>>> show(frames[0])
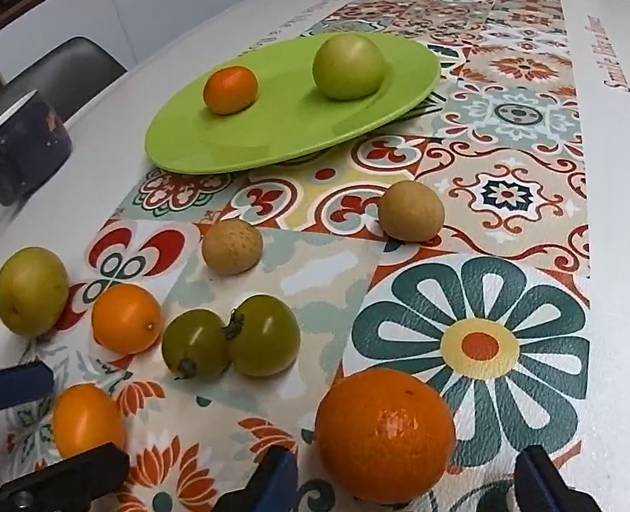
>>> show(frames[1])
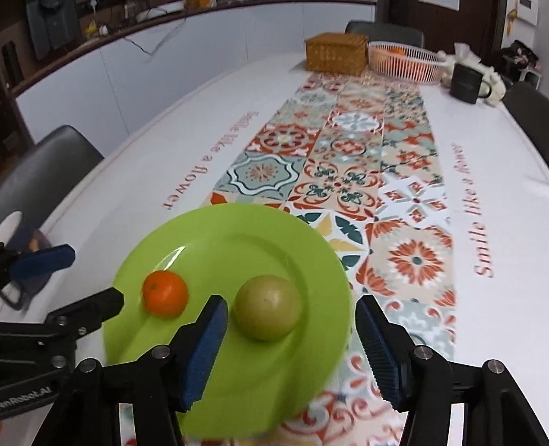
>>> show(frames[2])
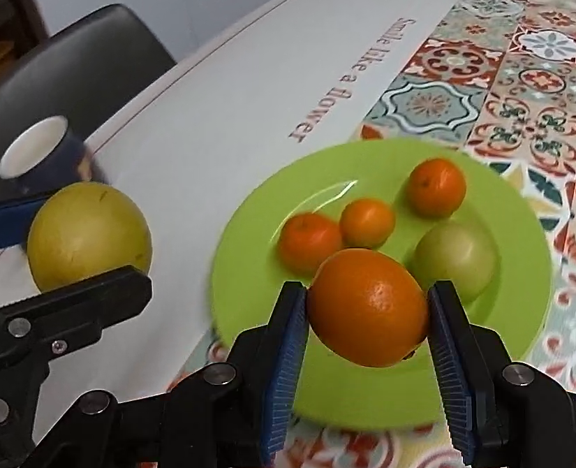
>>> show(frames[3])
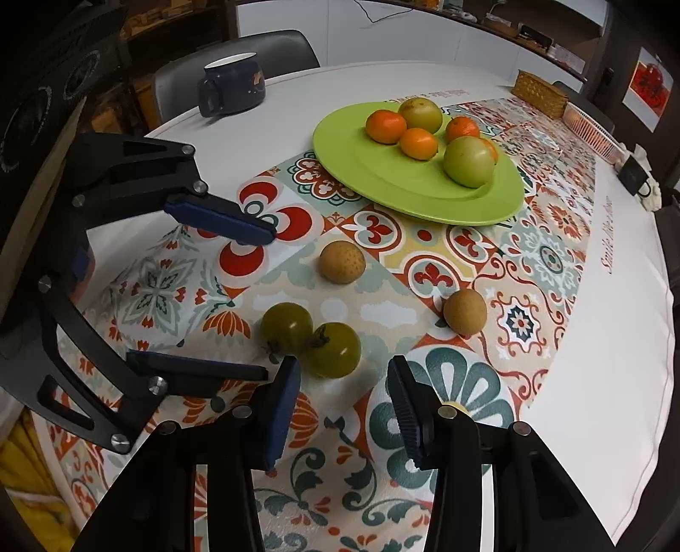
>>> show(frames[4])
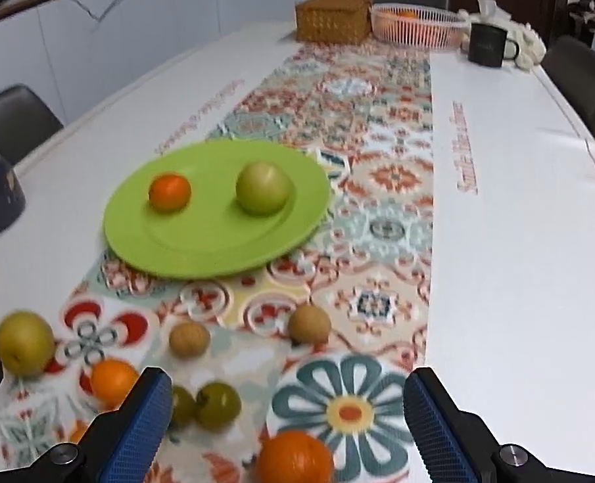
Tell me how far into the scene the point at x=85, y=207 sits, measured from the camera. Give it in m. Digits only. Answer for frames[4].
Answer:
0.414
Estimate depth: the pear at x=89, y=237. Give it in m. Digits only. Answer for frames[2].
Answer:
0.133
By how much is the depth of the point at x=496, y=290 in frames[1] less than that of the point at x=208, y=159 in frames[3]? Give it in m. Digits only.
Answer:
0.043
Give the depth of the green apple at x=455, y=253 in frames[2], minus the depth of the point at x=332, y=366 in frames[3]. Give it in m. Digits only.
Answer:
0.104
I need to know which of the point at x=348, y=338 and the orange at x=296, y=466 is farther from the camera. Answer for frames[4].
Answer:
point at x=348, y=338
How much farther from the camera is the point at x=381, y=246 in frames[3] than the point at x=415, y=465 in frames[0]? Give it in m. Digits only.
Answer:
0.088
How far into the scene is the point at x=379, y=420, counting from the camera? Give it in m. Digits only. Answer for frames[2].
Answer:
0.205
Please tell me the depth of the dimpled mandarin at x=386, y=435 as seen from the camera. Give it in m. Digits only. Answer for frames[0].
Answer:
0.099
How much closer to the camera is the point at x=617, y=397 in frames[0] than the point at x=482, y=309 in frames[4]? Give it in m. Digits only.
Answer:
0.176
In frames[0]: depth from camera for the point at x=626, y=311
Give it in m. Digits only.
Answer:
0.138
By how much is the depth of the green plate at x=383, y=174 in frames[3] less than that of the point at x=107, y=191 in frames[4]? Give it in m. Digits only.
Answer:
0.222
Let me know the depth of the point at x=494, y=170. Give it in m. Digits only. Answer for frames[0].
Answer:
0.212
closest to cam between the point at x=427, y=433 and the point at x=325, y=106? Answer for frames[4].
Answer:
point at x=427, y=433
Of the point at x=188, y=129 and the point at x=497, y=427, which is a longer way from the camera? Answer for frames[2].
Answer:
point at x=188, y=129
